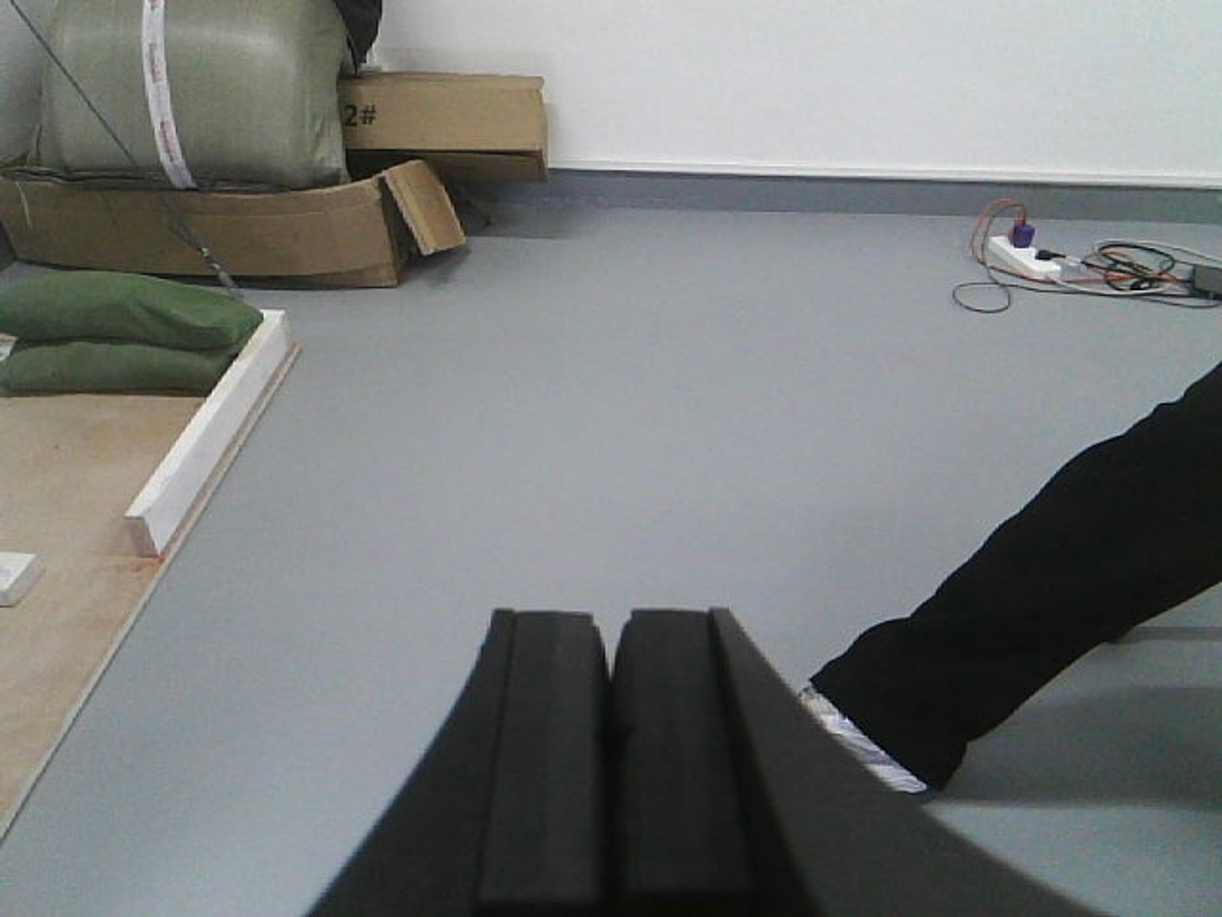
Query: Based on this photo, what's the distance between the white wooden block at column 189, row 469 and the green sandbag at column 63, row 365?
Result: ~44.6cm
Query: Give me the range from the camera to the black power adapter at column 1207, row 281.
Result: ~230.4cm
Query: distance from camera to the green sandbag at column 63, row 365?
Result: ~176.9cm
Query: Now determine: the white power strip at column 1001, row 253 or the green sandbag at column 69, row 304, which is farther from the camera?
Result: the white power strip
